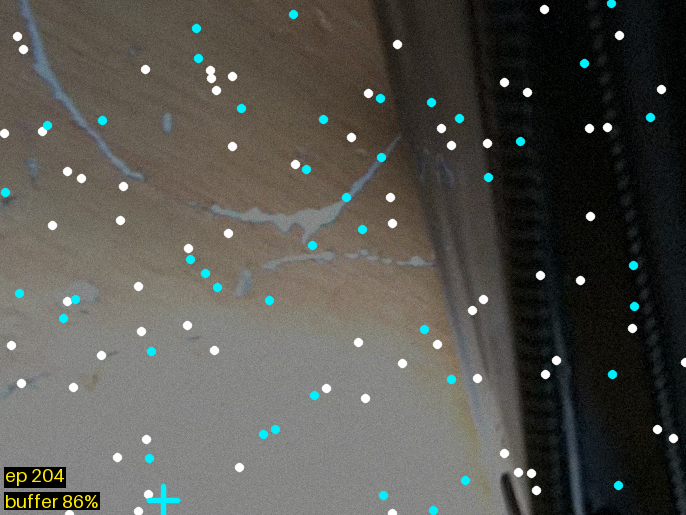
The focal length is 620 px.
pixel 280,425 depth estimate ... 18 centimetres
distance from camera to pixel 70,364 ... 17 centimetres
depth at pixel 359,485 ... 19 centimetres
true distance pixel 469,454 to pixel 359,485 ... 3 centimetres
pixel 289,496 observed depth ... 19 centimetres
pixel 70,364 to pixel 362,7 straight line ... 10 centimetres
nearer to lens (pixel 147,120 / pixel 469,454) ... Pixel 147,120
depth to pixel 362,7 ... 16 centimetres
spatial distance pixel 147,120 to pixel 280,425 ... 8 centimetres
